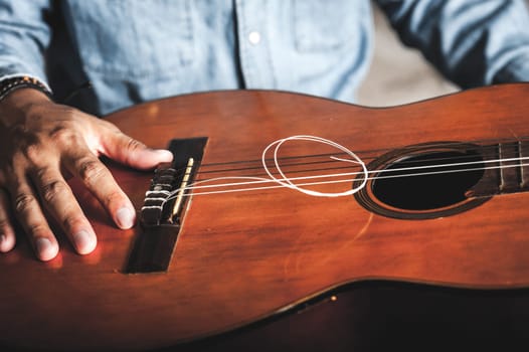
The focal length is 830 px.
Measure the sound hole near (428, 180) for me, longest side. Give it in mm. Probably 84 mm.
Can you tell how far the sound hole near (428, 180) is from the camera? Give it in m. The camera is 0.634 m from the sound hole near (428, 180).
